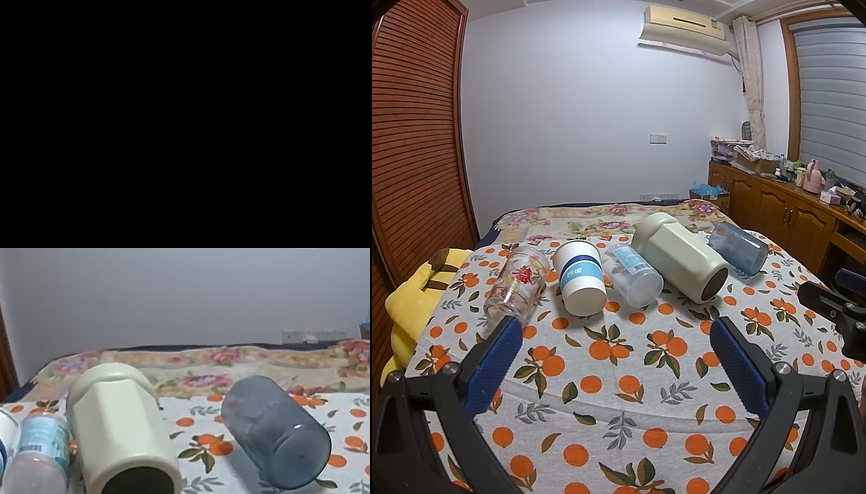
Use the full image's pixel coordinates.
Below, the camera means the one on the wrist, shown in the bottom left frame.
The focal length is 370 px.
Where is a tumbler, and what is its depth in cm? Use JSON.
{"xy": [275, 431], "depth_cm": 28.0}
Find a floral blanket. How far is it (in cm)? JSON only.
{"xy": [231, 360], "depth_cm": 136.1}
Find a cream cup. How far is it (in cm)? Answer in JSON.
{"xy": [121, 446], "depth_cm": 25.4}
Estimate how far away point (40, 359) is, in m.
2.454
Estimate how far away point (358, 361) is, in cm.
118.6
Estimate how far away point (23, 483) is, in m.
0.286
